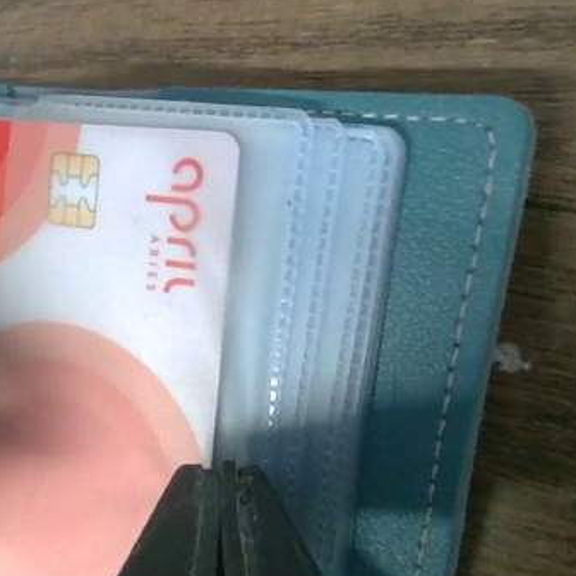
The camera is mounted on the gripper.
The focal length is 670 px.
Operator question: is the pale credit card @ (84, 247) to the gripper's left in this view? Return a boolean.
true
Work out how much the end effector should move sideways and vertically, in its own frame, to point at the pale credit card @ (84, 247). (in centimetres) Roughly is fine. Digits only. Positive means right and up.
[-2, 3]
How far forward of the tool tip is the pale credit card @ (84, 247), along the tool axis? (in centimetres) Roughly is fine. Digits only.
2
